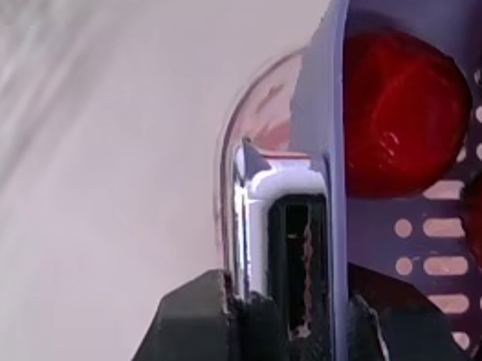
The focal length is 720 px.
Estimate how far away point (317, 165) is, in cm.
8.1
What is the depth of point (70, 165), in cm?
26.4
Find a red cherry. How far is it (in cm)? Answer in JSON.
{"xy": [409, 101], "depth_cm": 11.5}
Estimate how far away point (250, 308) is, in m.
0.080
